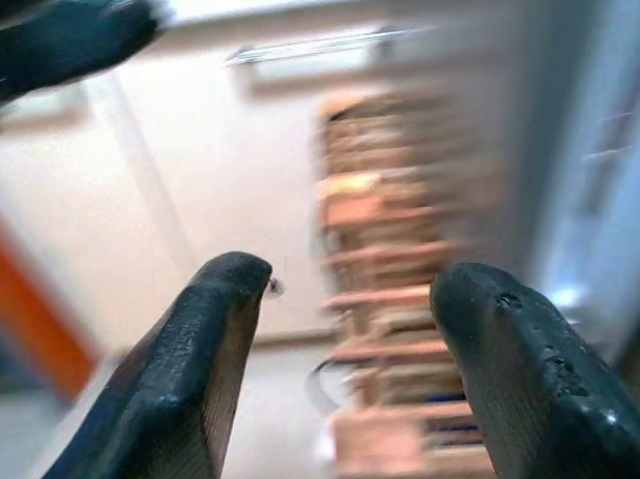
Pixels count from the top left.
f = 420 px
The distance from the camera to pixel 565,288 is 6.7 inches.
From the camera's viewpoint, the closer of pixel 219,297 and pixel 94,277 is pixel 219,297.
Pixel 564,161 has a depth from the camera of 5.6 inches.
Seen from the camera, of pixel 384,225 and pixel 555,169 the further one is pixel 384,225.
